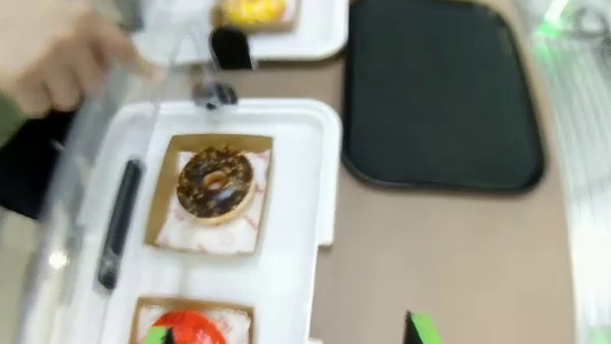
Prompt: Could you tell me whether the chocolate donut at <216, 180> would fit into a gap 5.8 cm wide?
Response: no

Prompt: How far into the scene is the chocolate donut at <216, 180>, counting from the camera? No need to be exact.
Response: 0.47 m

